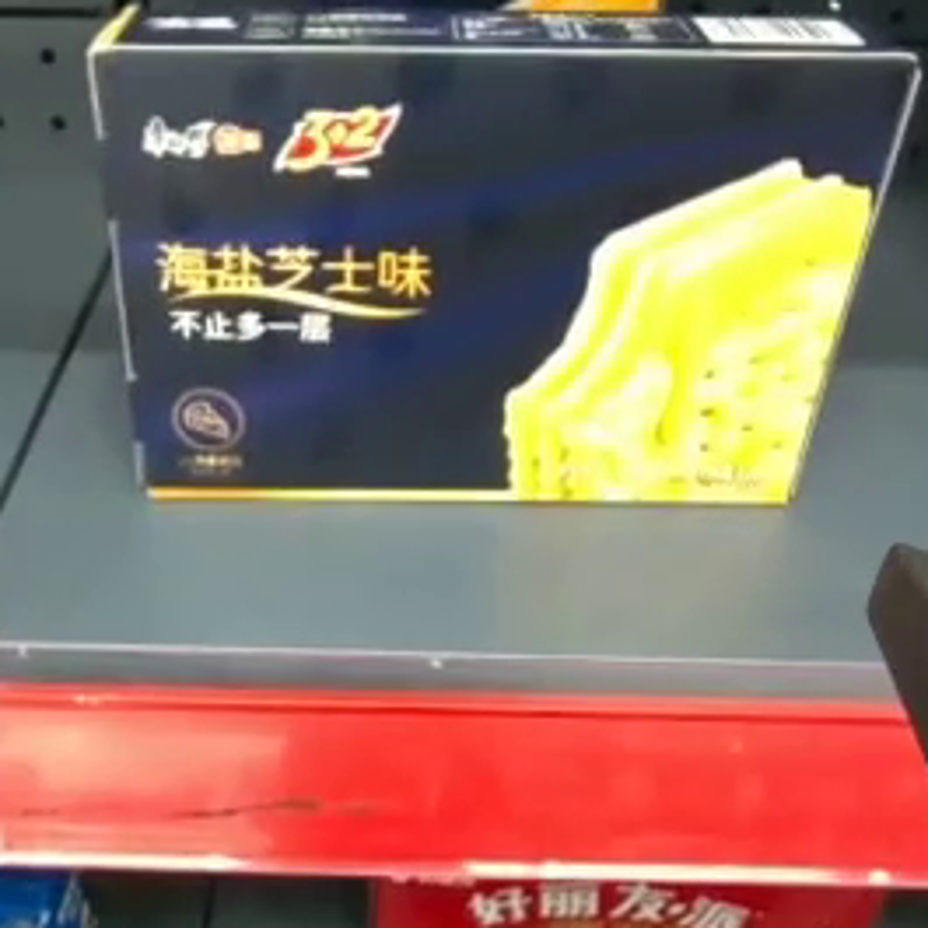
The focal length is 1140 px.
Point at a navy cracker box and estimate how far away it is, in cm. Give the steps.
Position in the image: (492, 225)
Opposite edges: (114, 251), (860, 260)
Size in pixels = sqrt((860 - 114)**2 + (260 - 251)**2) = 746 px
Real size ~ 16.6 cm
Depth = focal length * real size / size in pixels = 1140 * 16.6 / 746 = 25.4 cm
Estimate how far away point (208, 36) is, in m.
0.233
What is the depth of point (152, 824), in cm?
25.3
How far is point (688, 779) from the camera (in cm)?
24.6
